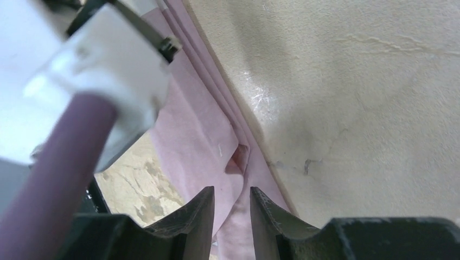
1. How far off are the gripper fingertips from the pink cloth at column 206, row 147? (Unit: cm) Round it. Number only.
5
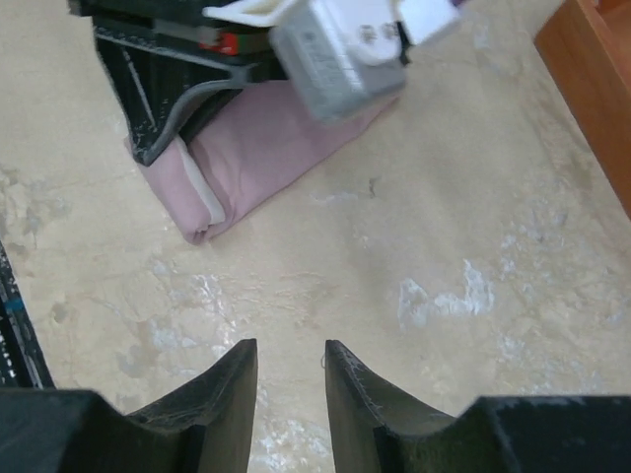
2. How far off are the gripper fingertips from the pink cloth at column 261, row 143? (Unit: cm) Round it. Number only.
17
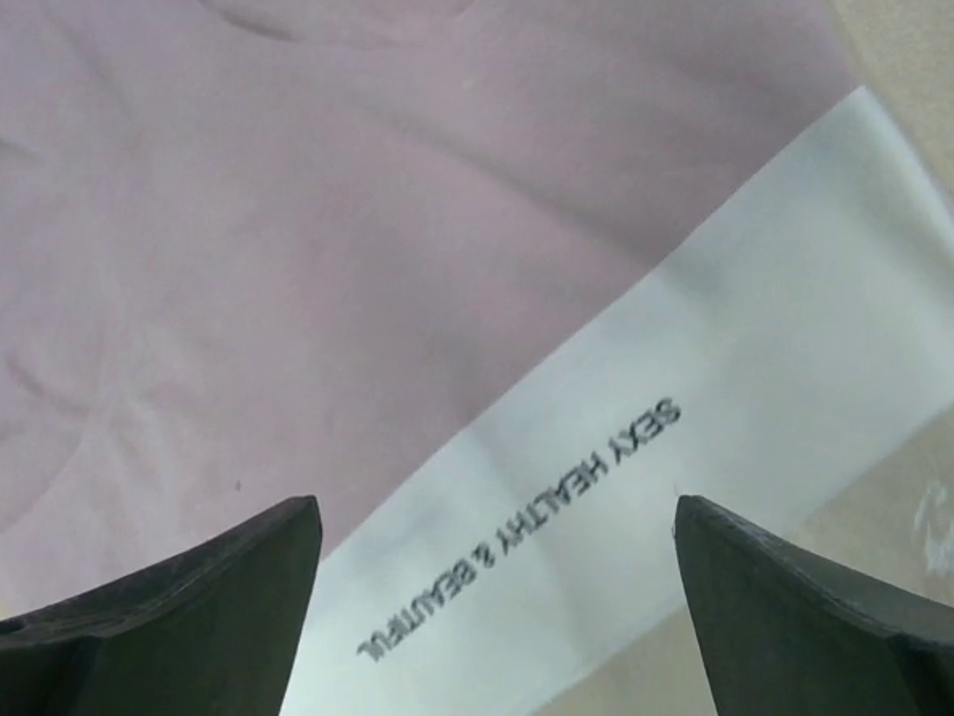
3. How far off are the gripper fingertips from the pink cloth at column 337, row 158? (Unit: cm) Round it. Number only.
12
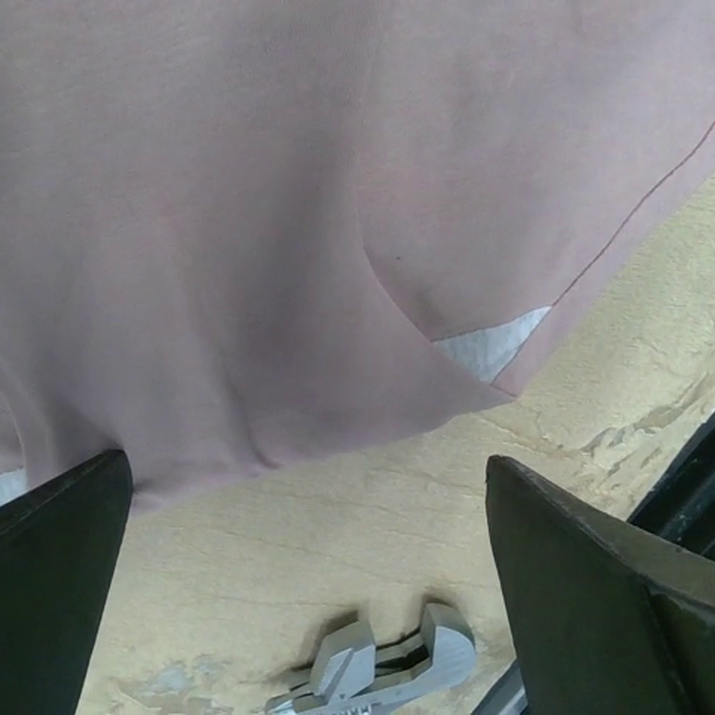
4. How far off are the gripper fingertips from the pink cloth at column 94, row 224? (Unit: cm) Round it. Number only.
7
